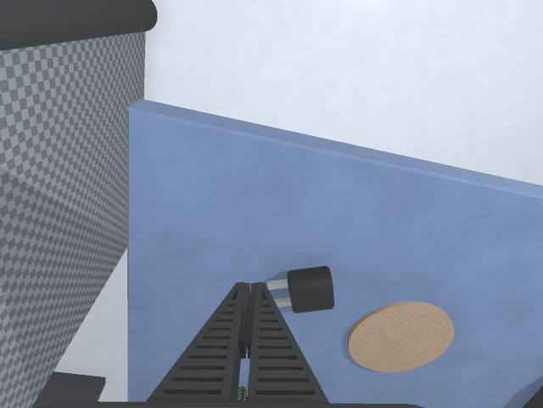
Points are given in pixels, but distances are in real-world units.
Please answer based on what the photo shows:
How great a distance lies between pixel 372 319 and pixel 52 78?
0.59 m

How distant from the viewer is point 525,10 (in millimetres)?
878

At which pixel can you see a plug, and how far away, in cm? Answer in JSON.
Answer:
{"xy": [306, 290], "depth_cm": 26.0}

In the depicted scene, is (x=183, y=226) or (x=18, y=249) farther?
(x=18, y=249)

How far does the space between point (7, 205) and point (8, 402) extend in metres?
0.37

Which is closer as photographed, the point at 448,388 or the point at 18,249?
the point at 448,388

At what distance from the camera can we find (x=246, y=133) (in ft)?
0.71

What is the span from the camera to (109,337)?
60.55 inches

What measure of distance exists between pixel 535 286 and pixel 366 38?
0.82m

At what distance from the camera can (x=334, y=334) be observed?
12.66 inches

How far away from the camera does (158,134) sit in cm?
21.5

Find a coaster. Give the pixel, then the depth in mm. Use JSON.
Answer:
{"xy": [400, 337], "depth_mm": 319}

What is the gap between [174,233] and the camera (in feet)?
0.84

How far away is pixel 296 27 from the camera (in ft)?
2.92

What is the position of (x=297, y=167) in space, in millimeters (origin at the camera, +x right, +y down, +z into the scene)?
(18, -26, 229)

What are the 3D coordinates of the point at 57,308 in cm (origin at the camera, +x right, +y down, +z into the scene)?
(-45.3, 22.2, 67.8)

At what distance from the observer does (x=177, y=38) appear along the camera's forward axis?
0.90 m

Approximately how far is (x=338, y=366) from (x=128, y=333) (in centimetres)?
22.2

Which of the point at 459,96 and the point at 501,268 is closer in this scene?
the point at 501,268
